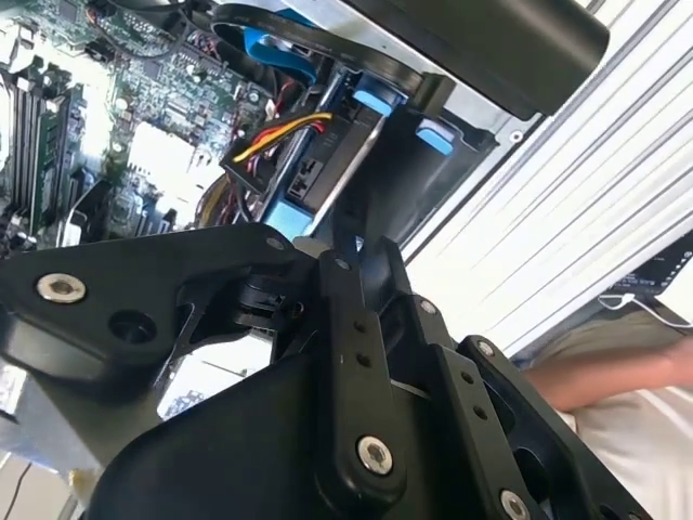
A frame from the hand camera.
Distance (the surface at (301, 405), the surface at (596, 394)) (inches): 32
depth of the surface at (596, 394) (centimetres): 73
